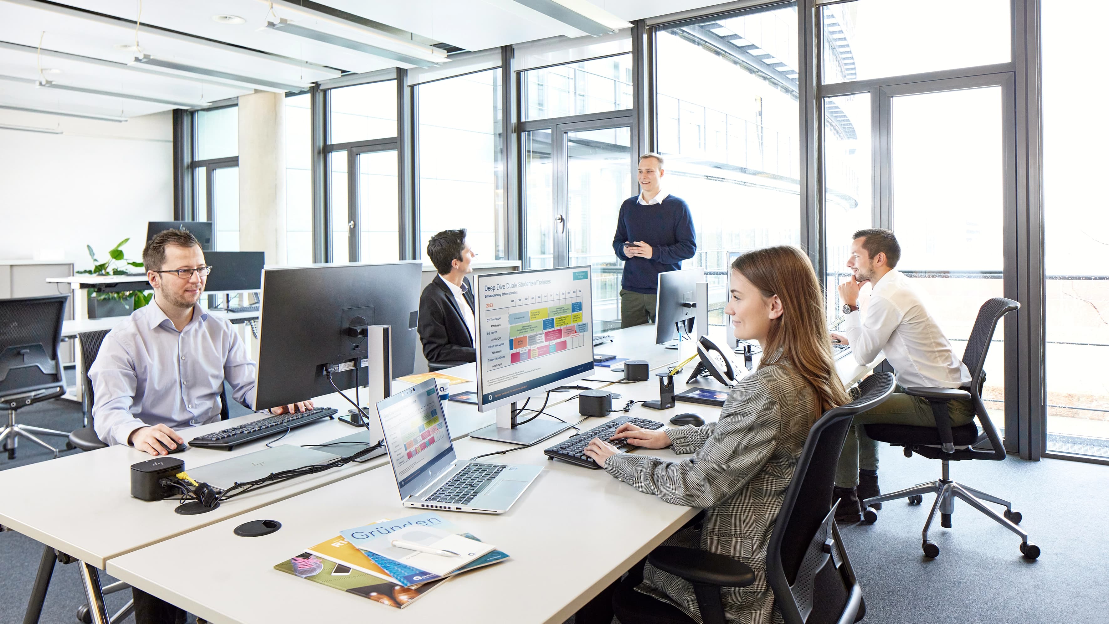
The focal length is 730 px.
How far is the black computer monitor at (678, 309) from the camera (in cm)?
345.3
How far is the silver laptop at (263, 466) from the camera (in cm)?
180.4
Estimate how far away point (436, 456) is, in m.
1.611
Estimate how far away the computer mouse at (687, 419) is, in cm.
221.5
